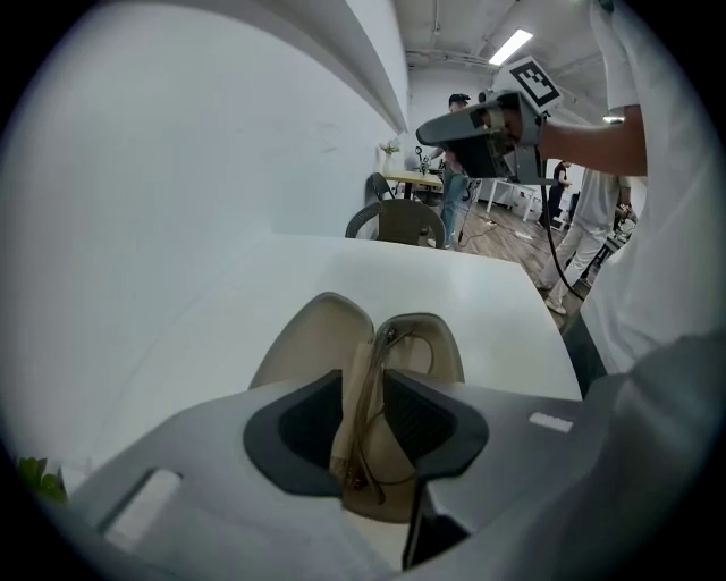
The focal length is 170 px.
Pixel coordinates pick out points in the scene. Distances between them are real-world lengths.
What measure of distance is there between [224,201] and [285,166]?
0.230 metres

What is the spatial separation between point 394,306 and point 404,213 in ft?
3.057

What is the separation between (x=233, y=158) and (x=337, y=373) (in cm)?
43.6

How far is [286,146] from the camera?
38.3 cm

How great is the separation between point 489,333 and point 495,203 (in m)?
4.449

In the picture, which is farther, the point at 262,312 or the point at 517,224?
the point at 517,224

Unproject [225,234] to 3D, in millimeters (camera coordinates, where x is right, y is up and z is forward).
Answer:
(-284, 110, 289)

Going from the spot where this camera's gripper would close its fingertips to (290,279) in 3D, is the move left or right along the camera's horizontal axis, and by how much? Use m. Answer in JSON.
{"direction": "left", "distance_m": 0.129}

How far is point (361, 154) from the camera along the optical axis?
97.2 cm

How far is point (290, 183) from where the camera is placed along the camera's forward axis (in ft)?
1.473

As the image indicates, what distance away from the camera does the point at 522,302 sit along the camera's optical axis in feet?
0.712

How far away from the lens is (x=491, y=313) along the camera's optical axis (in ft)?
0.680

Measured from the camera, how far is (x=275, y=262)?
1.034 ft

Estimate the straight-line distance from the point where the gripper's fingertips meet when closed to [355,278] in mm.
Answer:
176

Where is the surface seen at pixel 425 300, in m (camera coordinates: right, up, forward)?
(0.089, -0.018, 0.233)

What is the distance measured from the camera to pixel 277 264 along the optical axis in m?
0.310

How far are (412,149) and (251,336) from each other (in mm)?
4682

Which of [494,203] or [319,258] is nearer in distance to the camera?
[319,258]

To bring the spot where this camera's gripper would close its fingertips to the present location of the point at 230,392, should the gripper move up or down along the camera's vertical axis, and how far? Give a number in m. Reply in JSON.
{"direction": "down", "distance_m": 0.061}

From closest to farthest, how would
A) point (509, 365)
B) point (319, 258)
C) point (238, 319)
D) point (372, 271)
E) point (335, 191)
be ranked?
1. point (509, 365)
2. point (238, 319)
3. point (372, 271)
4. point (319, 258)
5. point (335, 191)

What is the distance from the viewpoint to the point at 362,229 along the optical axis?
1.231m

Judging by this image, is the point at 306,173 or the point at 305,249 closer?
the point at 305,249

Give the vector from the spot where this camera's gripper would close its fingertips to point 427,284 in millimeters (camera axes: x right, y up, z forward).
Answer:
(92, 59, 145)

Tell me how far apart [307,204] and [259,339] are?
523mm

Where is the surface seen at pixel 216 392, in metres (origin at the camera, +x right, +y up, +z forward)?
(-0.164, -0.117, 0.138)

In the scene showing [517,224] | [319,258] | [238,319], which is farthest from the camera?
[517,224]

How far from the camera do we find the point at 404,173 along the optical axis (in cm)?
160.4
